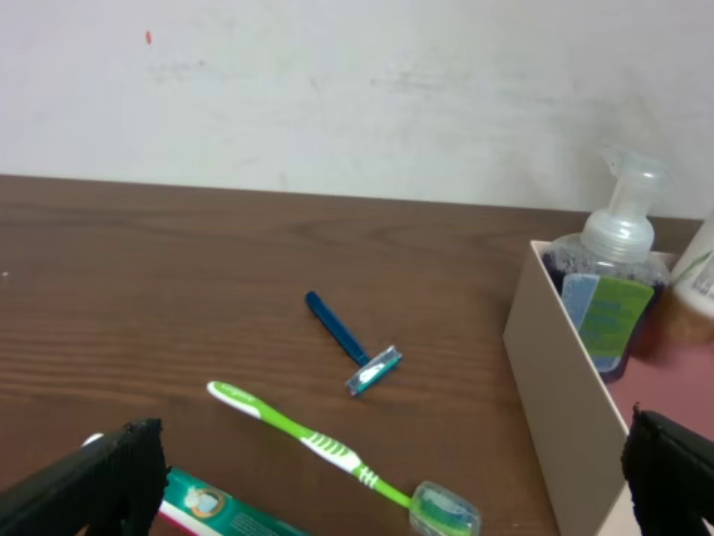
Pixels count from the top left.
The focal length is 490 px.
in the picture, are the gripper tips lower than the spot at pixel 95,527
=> No.
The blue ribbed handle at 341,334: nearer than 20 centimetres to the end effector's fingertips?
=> No.
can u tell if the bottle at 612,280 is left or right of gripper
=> right
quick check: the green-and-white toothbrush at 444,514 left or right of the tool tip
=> right
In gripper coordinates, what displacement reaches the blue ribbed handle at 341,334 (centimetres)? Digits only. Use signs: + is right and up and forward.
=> -3.4, -13.4, 23.9
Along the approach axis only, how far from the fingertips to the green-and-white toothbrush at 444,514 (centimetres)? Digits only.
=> 9.1
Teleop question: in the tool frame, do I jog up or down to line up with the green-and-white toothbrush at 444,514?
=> down
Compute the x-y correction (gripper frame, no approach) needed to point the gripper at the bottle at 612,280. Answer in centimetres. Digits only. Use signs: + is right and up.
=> 14.3, -6.9
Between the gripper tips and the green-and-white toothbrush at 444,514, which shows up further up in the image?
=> The gripper tips.
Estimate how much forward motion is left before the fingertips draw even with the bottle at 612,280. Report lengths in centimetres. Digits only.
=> 20.1
